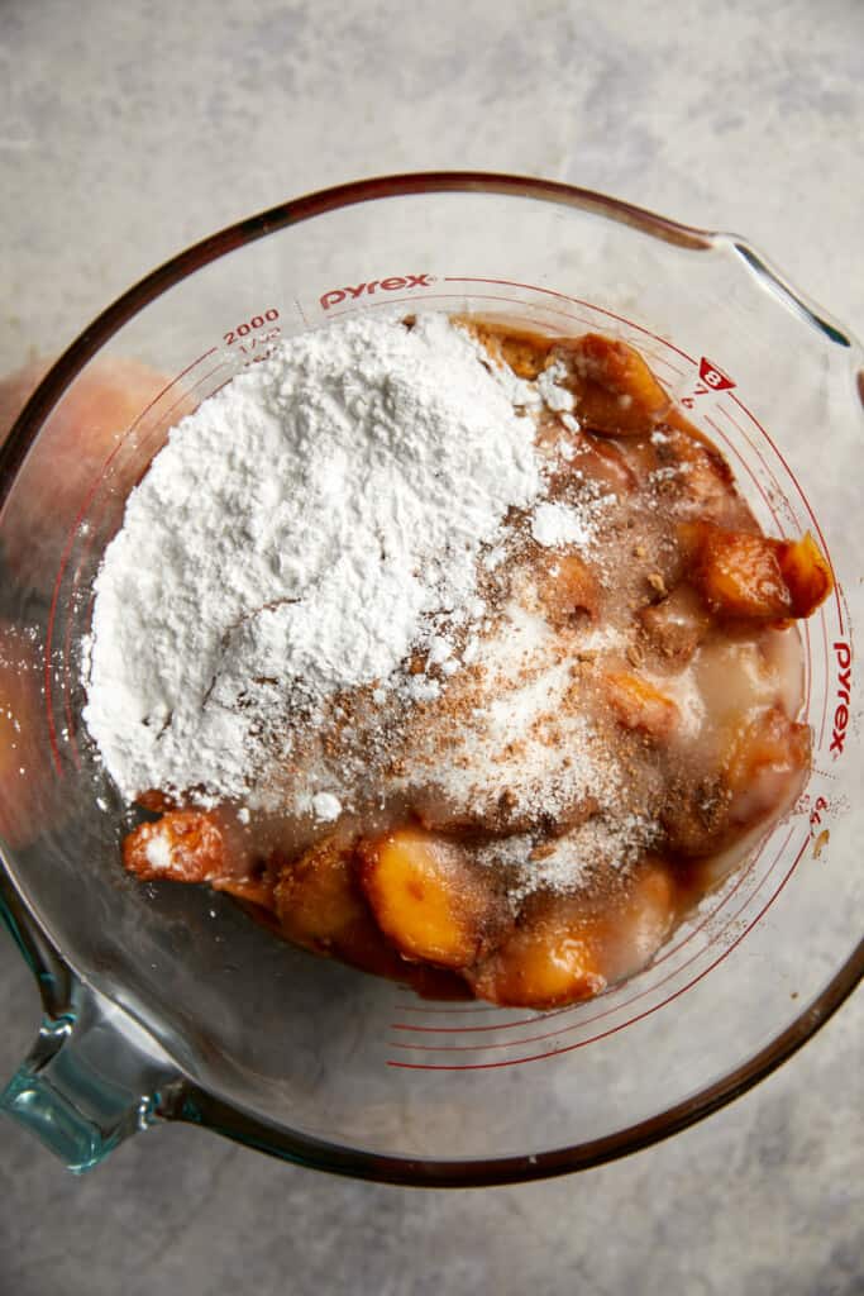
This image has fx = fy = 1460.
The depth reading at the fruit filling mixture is 0.337 m.
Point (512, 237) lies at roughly 0.382 m from the camera.
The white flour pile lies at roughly 0.340 m from the camera.
